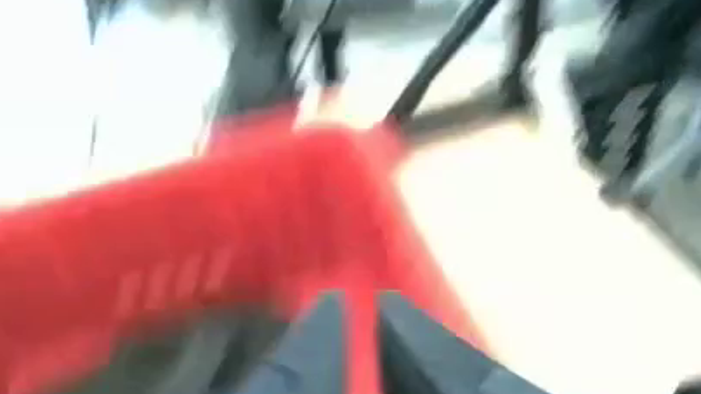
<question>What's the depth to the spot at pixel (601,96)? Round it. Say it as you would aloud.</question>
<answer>Eighty-six centimetres.</answer>
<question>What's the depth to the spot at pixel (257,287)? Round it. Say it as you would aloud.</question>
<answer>Fifty-eight centimetres.</answer>
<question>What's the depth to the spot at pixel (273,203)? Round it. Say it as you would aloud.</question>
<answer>Fifty-two centimetres.</answer>
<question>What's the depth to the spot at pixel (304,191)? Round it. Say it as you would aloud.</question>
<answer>Fifty-two centimetres.</answer>
